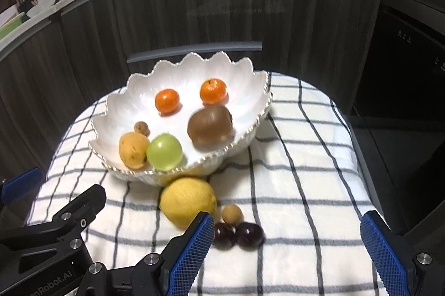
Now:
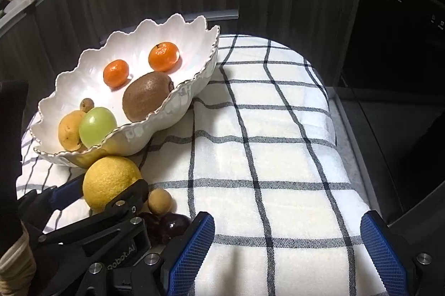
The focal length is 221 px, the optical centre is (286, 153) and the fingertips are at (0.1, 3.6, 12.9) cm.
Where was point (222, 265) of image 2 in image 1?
[284, 259]
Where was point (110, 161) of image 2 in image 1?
[194, 182]
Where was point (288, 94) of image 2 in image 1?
[321, 132]
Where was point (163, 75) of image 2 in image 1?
[224, 111]
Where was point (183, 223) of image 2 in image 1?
[257, 229]
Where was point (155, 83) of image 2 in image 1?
[219, 118]
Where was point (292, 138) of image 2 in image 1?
[328, 167]
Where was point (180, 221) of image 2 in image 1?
[253, 228]
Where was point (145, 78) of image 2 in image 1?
[207, 112]
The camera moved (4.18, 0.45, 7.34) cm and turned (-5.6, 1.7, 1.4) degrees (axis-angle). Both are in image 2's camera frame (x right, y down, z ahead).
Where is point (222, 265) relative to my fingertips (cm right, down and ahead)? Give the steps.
In image 1: (284, 259)
Lens distortion: too large to triangulate
Estimated depth ≈ 14.5 cm
Right of the camera ≈ -4.8 cm
Down from the camera ≈ 8.4 cm
Offset = (right, down, depth) − fingertips = (-4.8, 8.4, 14.5) − (0.1, 3.6, 12.9) = (-4.9, 4.8, 1.6) cm
Between the fingers? no
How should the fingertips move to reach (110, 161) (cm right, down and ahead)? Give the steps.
In image 1: (194, 182)
Lens distortion: too large to triangulate
Estimated depth ≈ 13.6 cm
Right of the camera ≈ -14.2 cm
Down from the camera ≈ 0.6 cm
Offset = (right, down, depth) − fingertips = (-14.2, 0.6, 13.6) − (0.1, 3.6, 12.9) = (-14.3, -3.0, 0.7) cm
Between the fingers? no
